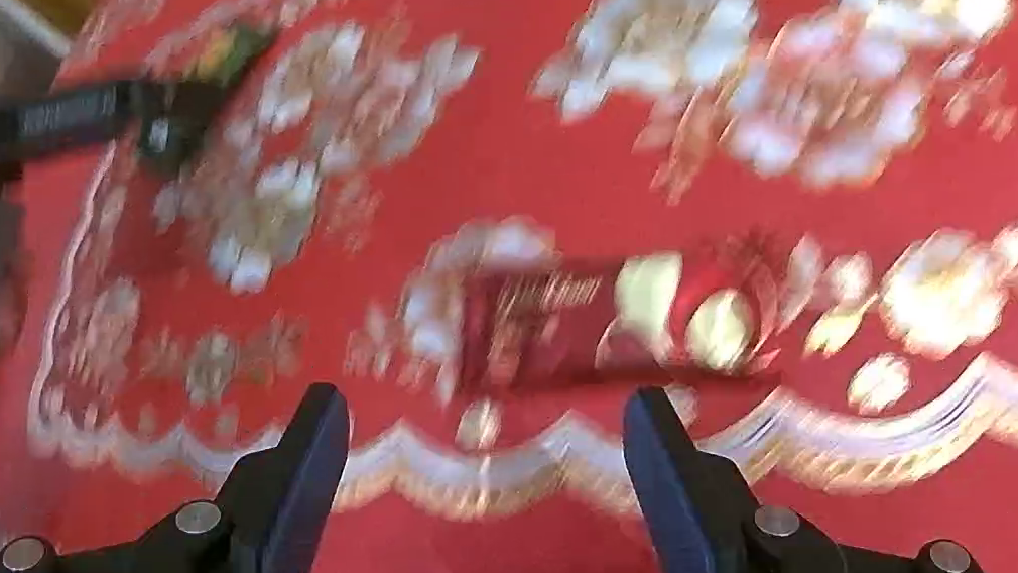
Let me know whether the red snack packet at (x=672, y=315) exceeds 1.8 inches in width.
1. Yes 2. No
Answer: 2. No
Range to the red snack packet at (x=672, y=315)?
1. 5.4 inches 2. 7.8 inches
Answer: 1. 5.4 inches
